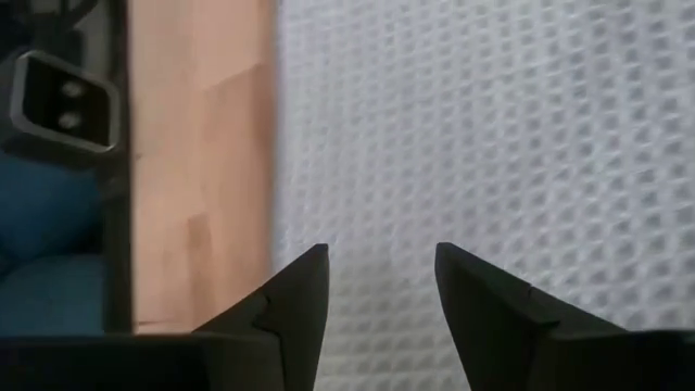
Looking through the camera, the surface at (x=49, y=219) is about 23.2 in away.
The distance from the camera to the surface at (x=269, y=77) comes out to 7.0 in.
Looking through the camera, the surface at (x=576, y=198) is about 4.5 in away.
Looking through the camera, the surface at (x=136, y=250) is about 7.3 in away.
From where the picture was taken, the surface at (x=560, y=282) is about 4.4 in away.
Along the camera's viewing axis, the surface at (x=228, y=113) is 7.2 in out.
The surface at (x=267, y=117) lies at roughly 6.8 in from the camera.
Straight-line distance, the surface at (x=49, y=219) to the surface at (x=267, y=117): 24.8 in.
